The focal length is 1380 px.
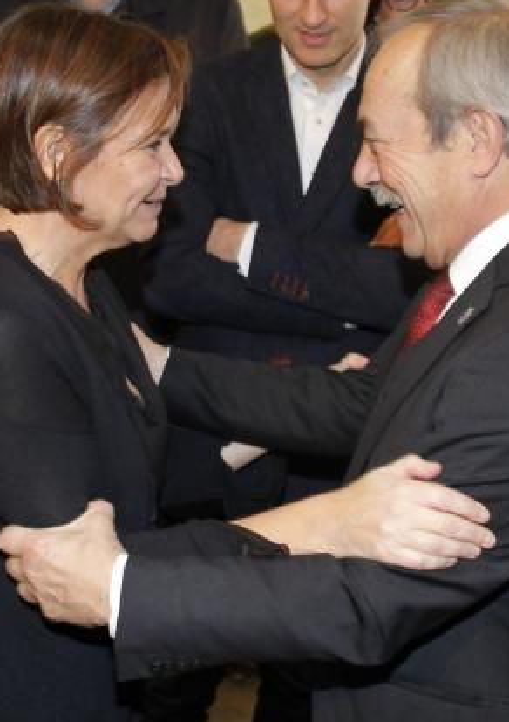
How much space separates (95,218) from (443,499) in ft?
2.11

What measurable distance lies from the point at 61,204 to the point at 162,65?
0.24 m

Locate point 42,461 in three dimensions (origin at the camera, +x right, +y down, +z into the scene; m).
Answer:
(-0.27, 0.13, 1.76)

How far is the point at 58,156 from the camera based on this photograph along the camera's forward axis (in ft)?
6.26

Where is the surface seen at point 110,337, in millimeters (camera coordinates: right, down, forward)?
(-213, -35, 2056)

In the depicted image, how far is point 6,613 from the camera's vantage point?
6.26ft

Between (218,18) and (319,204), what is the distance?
1.05 m

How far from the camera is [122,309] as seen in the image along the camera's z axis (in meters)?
2.23

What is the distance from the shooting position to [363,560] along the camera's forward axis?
180 cm

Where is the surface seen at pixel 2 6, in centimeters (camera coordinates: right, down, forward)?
(-67, -95, 375)

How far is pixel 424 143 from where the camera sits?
1.87 meters

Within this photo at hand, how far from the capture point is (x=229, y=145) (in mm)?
3003

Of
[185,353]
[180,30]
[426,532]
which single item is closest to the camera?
[426,532]

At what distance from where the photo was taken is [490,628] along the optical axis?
184 centimetres

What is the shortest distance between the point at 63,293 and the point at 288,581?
497mm

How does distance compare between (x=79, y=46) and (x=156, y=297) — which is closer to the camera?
(x=79, y=46)

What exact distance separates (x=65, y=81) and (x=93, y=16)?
111 mm

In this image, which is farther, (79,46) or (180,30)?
(180,30)

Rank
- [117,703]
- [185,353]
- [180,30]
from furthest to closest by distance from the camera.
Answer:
[180,30]
[185,353]
[117,703]

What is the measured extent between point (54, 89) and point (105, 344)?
0.36m

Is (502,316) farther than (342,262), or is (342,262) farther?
(342,262)

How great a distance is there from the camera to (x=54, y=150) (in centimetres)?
190

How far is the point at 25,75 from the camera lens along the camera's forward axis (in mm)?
1859
